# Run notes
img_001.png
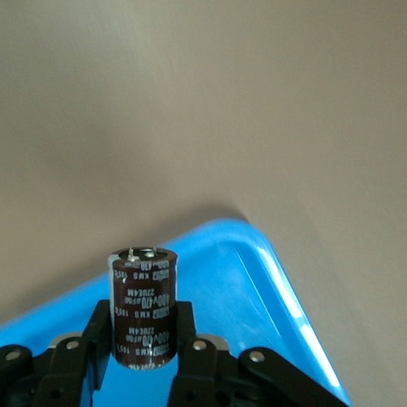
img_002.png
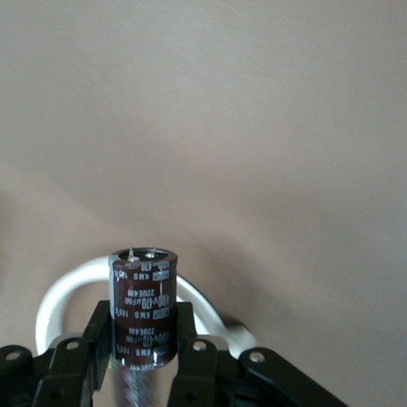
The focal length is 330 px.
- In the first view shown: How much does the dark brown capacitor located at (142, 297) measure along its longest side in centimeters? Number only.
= 5.2
